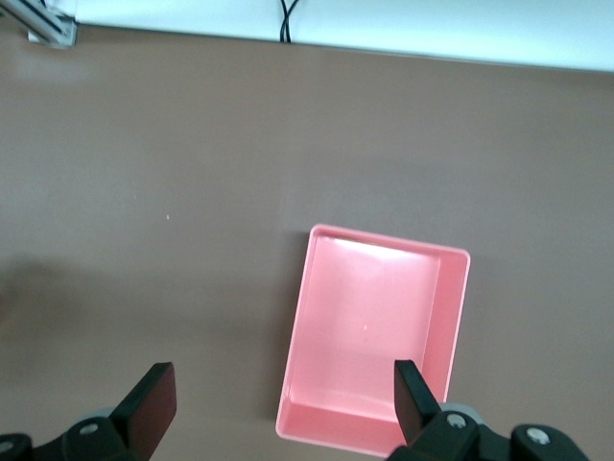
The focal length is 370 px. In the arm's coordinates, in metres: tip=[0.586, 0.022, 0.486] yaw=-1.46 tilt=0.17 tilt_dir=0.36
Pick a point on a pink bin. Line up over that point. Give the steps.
Pink bin: at (389, 241)
Where the gripper would land: (312, 278)
Error right in the image ≈ 0.123 m
Error up in the image ≈ 0.062 m
Image right, in the arm's axes = (cos(yaw), sin(yaw)) = (cos(-1.46), sin(-1.46)) = (0.111, -0.994)
Image up, in the arm's axes = (-sin(yaw), cos(yaw)) = (0.994, 0.111)
Move = error right × image right + error up × image up = 0.123 × (0.111, -0.994) + 0.062 × (0.994, 0.111) = (0.075, -0.115) m
Goal = tip + move = (0.586, 0.022) + (0.075, -0.115) = (0.661, -0.093) m
Distance to move = √(0.075² + (-0.115)²) = 0.137 m
Lined up before the move (within 0.02 m)? 0.137 ≥ 0.02, so no
